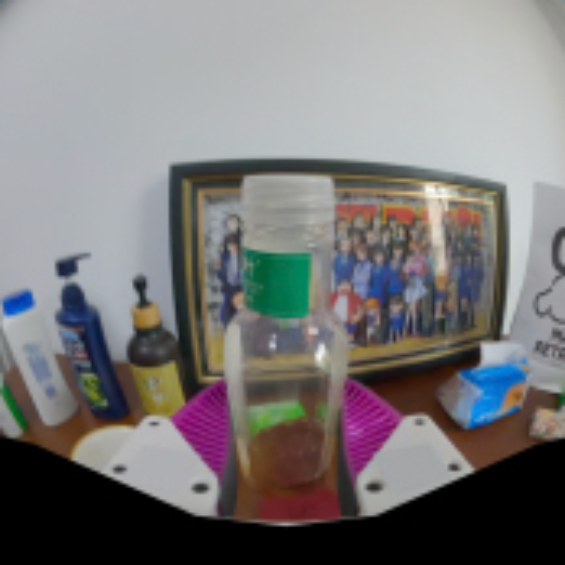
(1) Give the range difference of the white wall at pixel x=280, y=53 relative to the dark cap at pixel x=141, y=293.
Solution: Approx. 56 millimetres
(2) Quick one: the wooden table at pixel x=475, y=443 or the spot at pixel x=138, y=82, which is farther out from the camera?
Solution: The spot at pixel x=138, y=82
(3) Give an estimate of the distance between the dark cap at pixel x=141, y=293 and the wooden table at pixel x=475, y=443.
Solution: Approx. 471 millimetres
